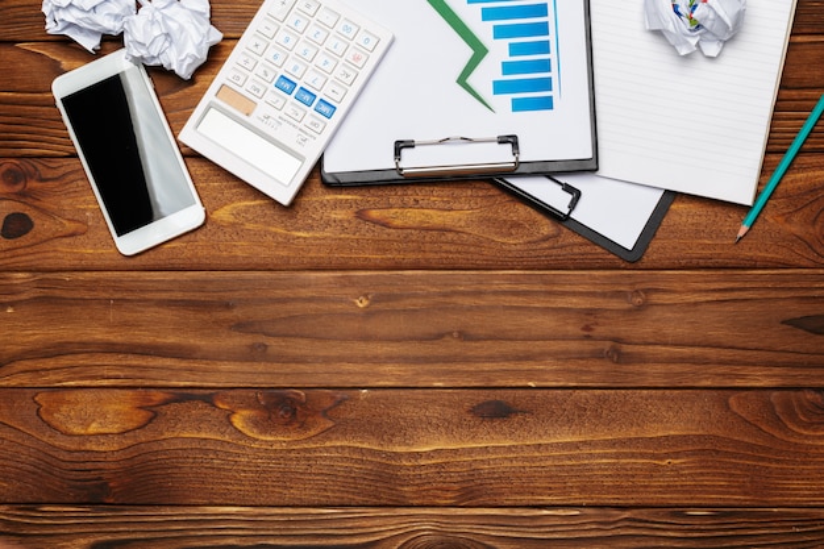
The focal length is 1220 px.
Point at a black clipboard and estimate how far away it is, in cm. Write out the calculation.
Pixel: (586, 229)
Edges: (494, 181), (654, 232)
Apparent span = sqrt((654 - 494)**2 + (232 - 181)**2) = 168 px
Real span ~ 13.1 cm
Distance = focal length * real span / apparent span = 1220 * 13.1 / 168 = 95.1 cm
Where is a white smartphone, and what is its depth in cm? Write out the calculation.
Pixel: (128, 152)
Edges: (91, 62), (165, 241)
Apparent span = sqrt((165 - 91)**2 + (241 - 62)**2) = 194 px
Real span ~ 15.2 cm
Distance = focal length * real span / apparent span = 1220 * 15.2 / 194 = 95.6 cm
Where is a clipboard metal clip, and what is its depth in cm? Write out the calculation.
Pixel: (458, 167)
Edges: (395, 159), (519, 154)
Apparent span = sqrt((519 - 395)**2 + (159 - 154)**2) = 124 px
Real span ~ 9.6 cm
Distance = focal length * real span / apparent span = 1220 * 9.6 / 124 = 94.5 cm
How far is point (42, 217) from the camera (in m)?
0.973
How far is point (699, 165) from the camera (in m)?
0.948
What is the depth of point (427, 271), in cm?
96.2
